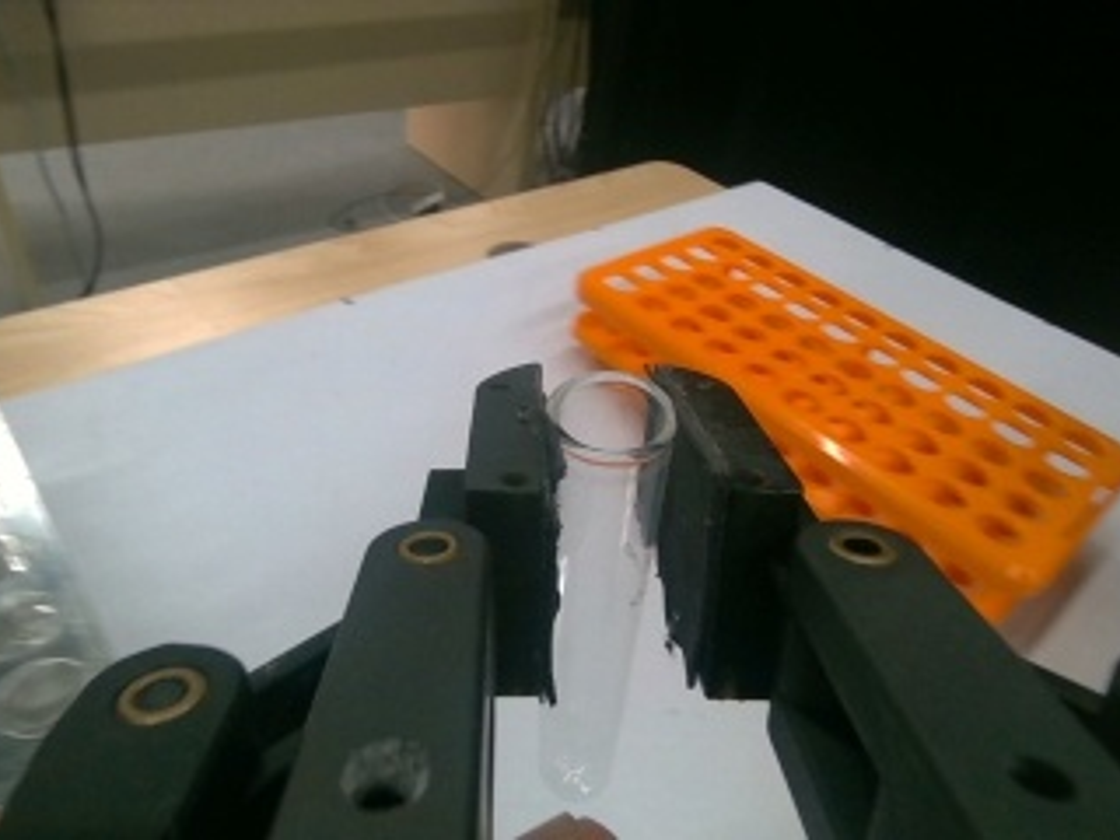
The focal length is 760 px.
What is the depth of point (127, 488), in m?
0.313
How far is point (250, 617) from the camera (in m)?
0.273
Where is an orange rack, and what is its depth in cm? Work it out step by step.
Position in the image: (904, 421)
Opposite edges: (611, 259), (1079, 546)
Apparent span = sqrt((1079 - 611)^2 + (546 - 259)^2) = 549 px
Physical span: about 24.5 cm
Distance = focal length * physical span / apparent span = 760 * 24.5 / 549 = 33.9 cm
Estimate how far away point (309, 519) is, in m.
0.311
